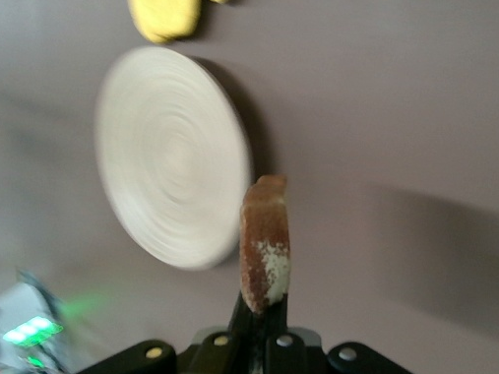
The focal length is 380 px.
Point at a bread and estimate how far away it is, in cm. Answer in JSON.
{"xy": [265, 257], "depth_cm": 14.0}
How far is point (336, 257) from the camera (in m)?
0.441
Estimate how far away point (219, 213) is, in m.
0.489
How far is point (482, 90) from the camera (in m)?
0.327
